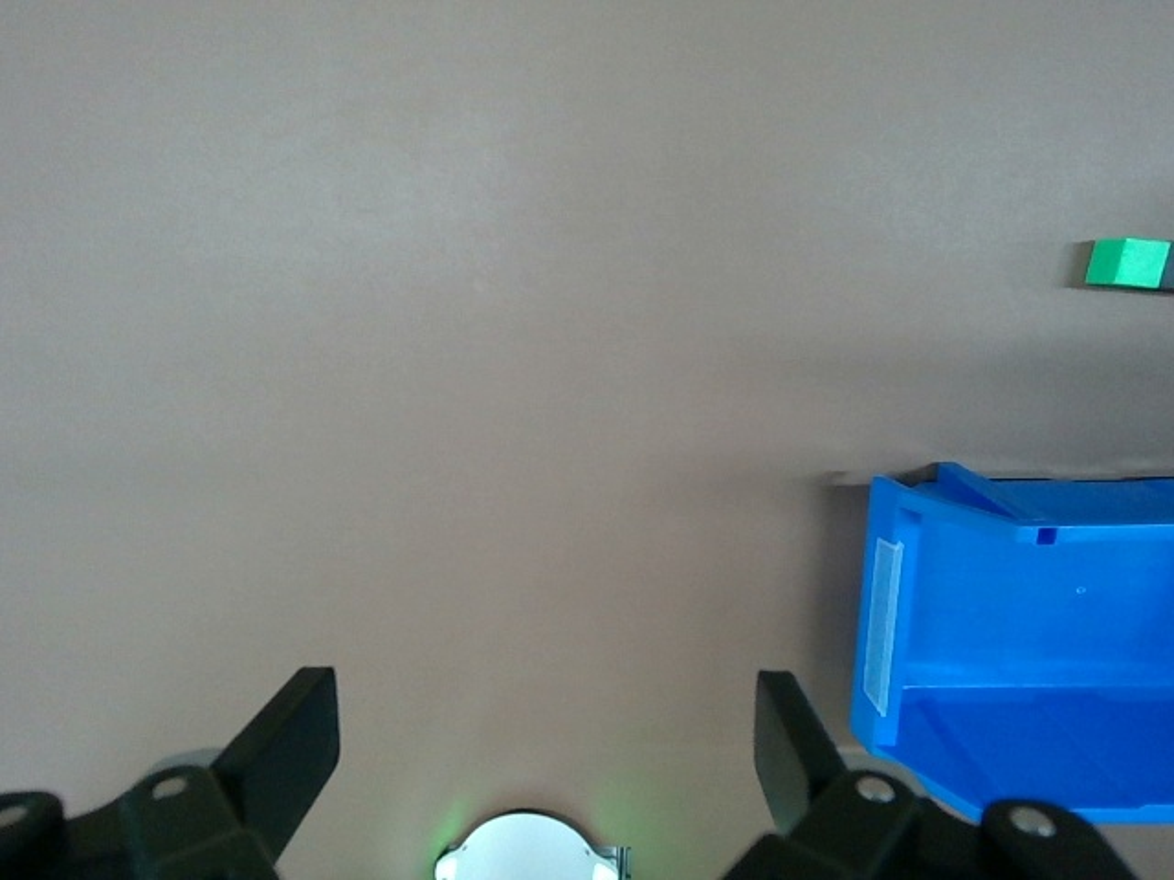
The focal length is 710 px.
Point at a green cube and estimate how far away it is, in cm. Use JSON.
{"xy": [1123, 264], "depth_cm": 54.2}
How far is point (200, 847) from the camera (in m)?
0.088
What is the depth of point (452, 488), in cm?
63.8
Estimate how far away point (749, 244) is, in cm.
57.8
